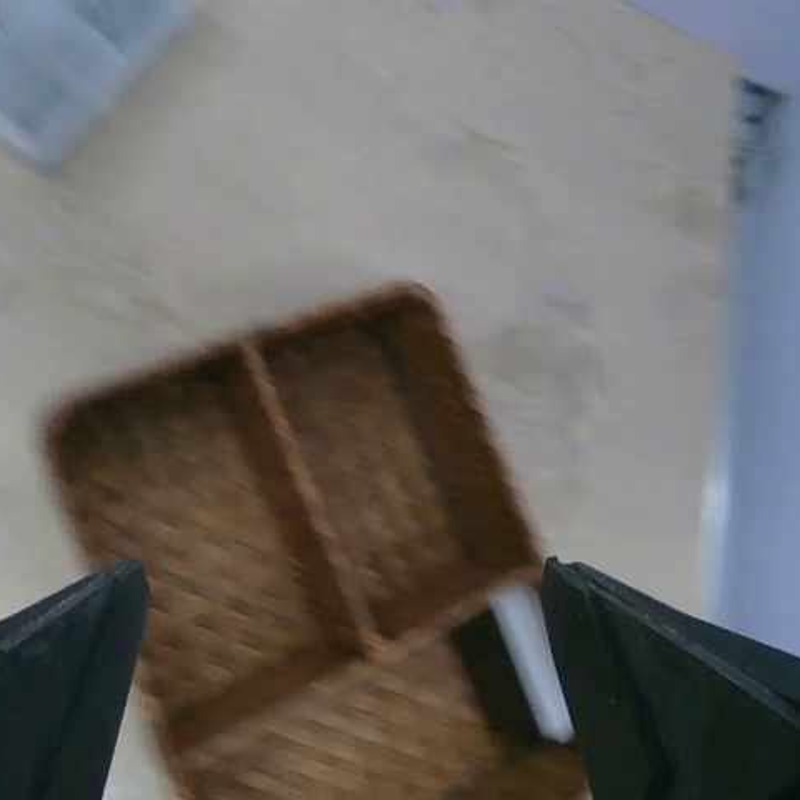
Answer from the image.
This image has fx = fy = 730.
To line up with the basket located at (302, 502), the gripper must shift left.
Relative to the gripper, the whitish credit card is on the right.
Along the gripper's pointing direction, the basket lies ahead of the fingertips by 13 centimetres.
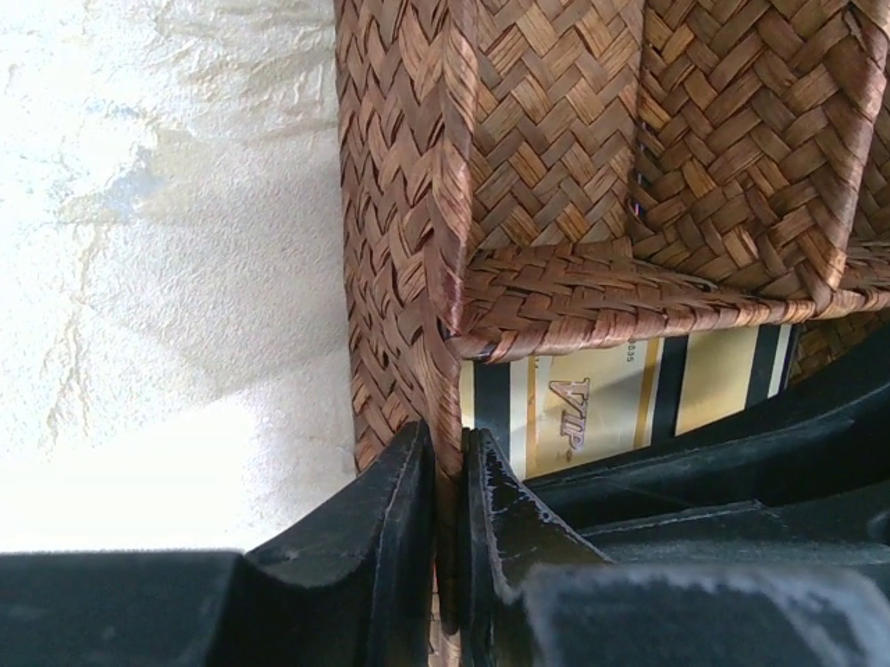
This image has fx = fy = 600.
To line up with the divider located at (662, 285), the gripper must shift right.
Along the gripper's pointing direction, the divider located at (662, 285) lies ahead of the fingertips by 4 centimetres.
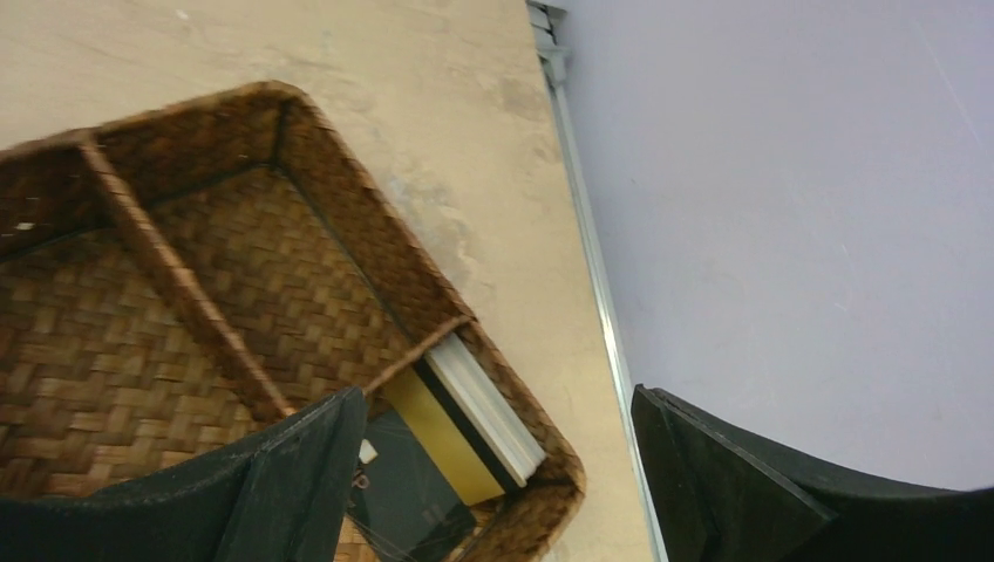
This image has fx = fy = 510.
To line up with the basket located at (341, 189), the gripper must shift left.
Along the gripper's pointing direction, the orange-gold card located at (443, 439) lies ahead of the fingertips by 7 centimetres.
